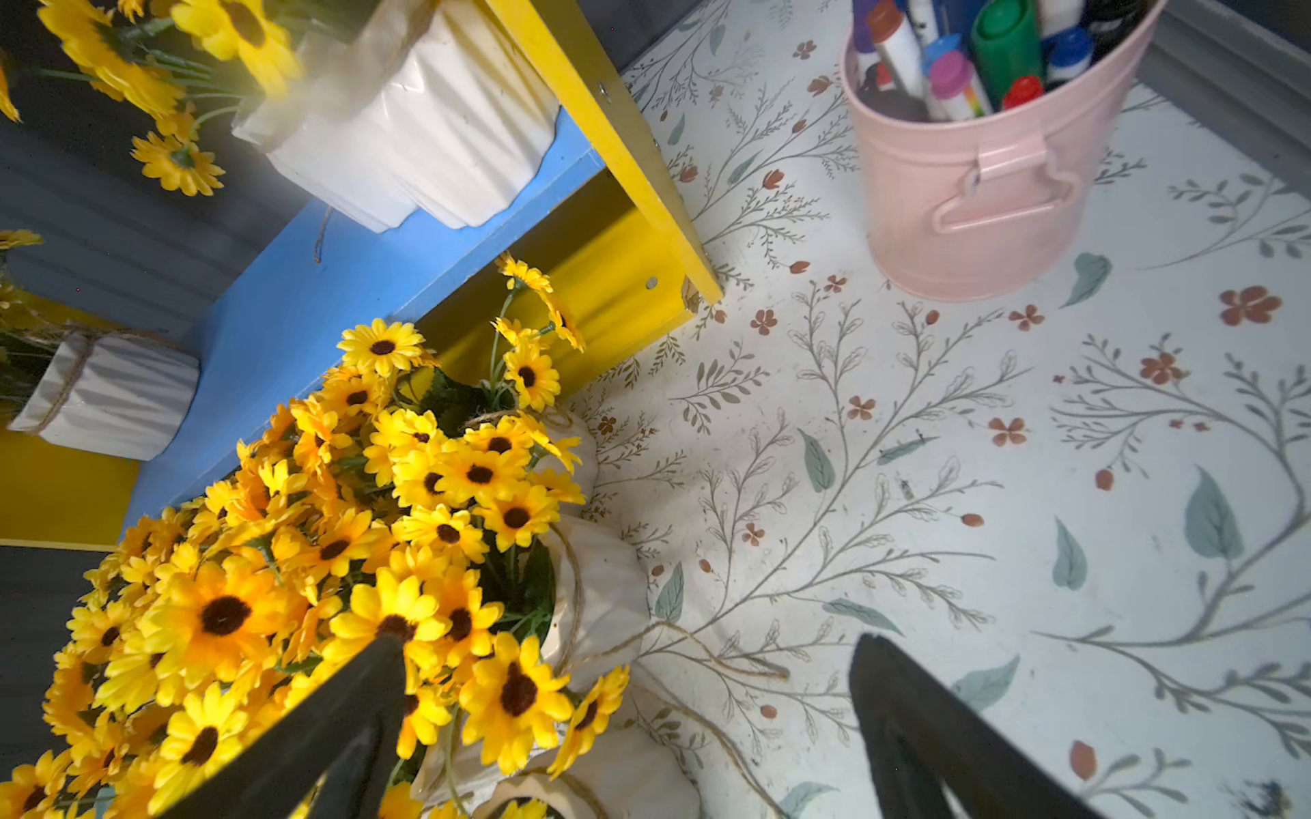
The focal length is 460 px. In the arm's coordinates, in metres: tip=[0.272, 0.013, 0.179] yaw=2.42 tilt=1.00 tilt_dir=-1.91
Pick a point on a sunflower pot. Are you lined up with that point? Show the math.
Sunflower pot: at (416, 121)
Where the gripper would land if it went straight down: (811, 644)
Gap right in the image ≈ -0.090 m
Gap up in the image ≈ 0.184 m
Image right, in the arm's axes = (cos(yaw), sin(yaw)) = (cos(2.42), sin(2.42)) = (-0.751, 0.661)
Image up, in the arm's axes = (-sin(yaw), cos(yaw)) = (-0.661, -0.751)
Move = gap right × image right + gap up × image up = -0.090 × (-0.751, 0.661) + 0.184 × (-0.661, -0.751) = (-0.054, -0.198) m
Target = tip + move = (0.272, 0.013) + (-0.054, -0.198) = (0.218, -0.185) m
Length of the move = √((-0.054)² + (-0.198)²) = 0.205 m
Lined up (within 0.02 m)? 0.205 ≥ 0.02, so no
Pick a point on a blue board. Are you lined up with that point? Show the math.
Blue board: at (266, 336)
Where the gripper would land if it went straight down: (811, 644)
Gap right in the image ≈ -0.339 m
Gap up in the image ≈ 0.191 m
Image right, in the arm's axes = (cos(yaw), sin(yaw)) = (cos(2.42), sin(2.42)) = (-0.751, 0.661)
Image up, in the arm's axes = (-sin(yaw), cos(yaw)) = (-0.661, -0.751)
Move = gap right × image right + gap up × image up = -0.339 × (-0.751, 0.661) + 0.191 × (-0.661, -0.751) = (0.128, -0.368) m
Target = tip + move = (0.272, 0.013) + (0.128, -0.368) = (0.400, -0.355) m
Length of the move = √(0.128² + (-0.368)²) = 0.390 m
Lined up (within 0.02 m)? 0.390 ≥ 0.02, so no
